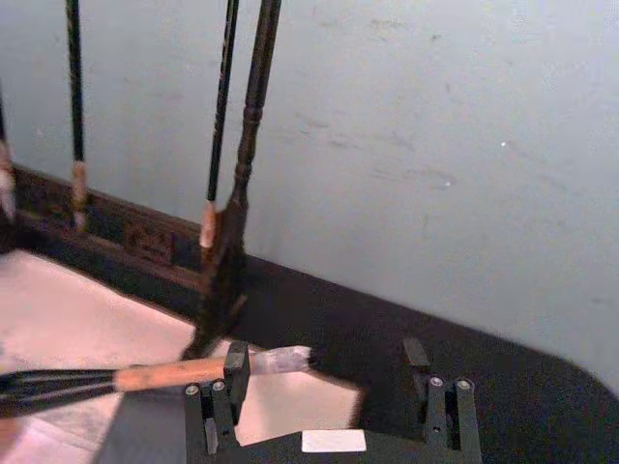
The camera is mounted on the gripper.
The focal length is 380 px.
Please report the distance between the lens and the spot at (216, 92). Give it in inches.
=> 17.1 in
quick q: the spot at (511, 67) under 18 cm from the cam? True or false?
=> False
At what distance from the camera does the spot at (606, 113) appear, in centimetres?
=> 33.3 cm
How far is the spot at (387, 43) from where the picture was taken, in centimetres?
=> 36.5 cm
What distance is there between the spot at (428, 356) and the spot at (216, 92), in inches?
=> 14.5 in
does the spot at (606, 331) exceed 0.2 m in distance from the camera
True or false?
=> True
